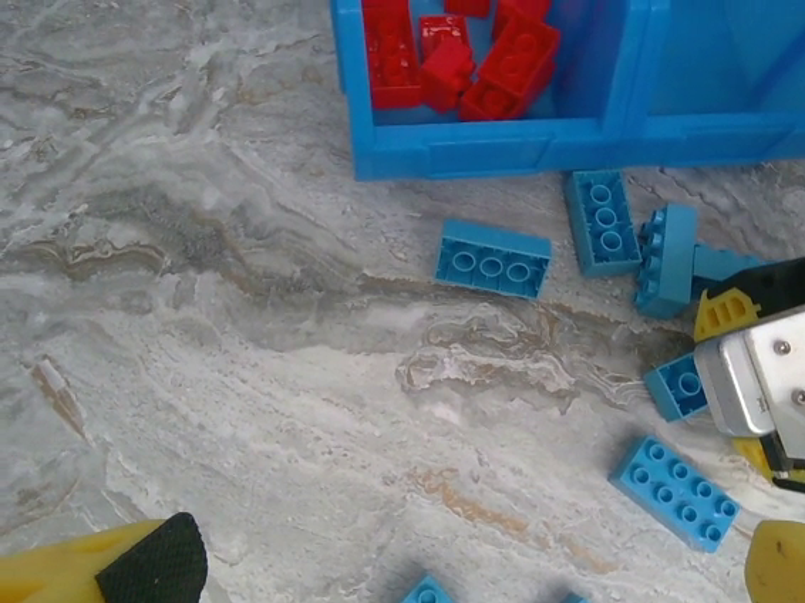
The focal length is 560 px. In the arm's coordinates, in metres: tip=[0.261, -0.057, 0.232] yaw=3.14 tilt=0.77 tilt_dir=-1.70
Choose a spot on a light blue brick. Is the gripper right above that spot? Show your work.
Light blue brick: at (652, 475)
Where the gripper would land: (422, 534)
Error right in the picture ≈ 0.124 m
Error up in the picture ≈ 0.030 m
Picture right, in the arm's axes = (cos(yaw), sin(yaw)) = (cos(3.14), sin(3.14)) = (-1.000, 0.002)
Picture up, in the arm's axes = (-sin(yaw), cos(yaw)) = (-0.002, -1.000)
Move = error right · picture right + error up · picture up = 0.124 · (-1.000, 0.002) + 0.030 · (-0.002, -1.000) = (-0.124, -0.030) m
Target = tip + move = (0.261, -0.057) + (-0.124, -0.030) = (0.137, -0.087) m
Distance to move = √((-0.124)² + (-0.030)²) = 0.128 m
Lined up (within 0.02 m)? 0.128 ≥ 0.02, so no
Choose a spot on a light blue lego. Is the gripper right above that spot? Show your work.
Light blue lego: at (669, 235)
Where the gripper would land: (422, 534)
Error right in the picture ≈ 0.143 m
Error up in the picture ≈ 0.169 m
Picture right, in the arm's axes = (cos(yaw), sin(yaw)) = (cos(3.14), sin(3.14)) = (-1.000, 0.002)
Picture up, in the arm's axes = (-sin(yaw), cos(yaw)) = (-0.002, -1.000)
Move = error right · picture right + error up · picture up = 0.143 · (-1.000, 0.002) + 0.169 · (-0.002, -1.000) = (-0.143, -0.169) m
Target = tip + move = (0.261, -0.057) + (-0.143, -0.169) = (0.118, -0.226) m
Distance to move = √((-0.143)² + (-0.169)²) = 0.221 m
Lined up (within 0.02 m)? 0.221 ≥ 0.02, so no
